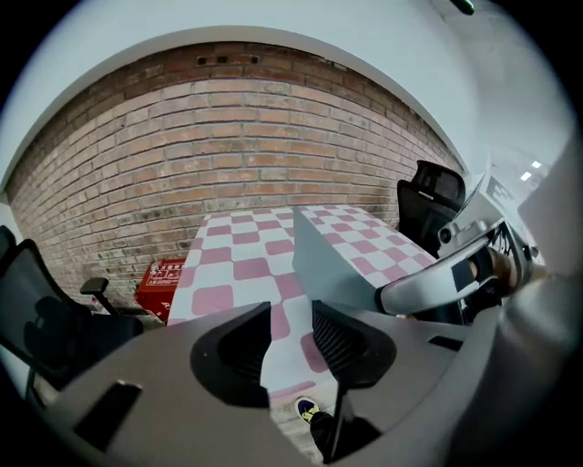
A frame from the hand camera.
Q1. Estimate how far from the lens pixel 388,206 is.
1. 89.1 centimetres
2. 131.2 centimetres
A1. 1. 89.1 centimetres

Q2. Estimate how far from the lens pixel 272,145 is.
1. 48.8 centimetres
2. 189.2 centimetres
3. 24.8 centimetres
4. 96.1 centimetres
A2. 1. 48.8 centimetres

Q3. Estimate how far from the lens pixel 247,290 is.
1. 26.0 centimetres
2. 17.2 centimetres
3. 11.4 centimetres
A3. 1. 26.0 centimetres

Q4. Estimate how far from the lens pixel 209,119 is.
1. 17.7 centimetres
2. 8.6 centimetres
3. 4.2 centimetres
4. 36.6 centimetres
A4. 4. 36.6 centimetres

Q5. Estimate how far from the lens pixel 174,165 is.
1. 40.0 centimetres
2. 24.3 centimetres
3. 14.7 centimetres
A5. 1. 40.0 centimetres

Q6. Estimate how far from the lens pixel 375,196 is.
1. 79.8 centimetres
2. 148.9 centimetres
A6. 1. 79.8 centimetres

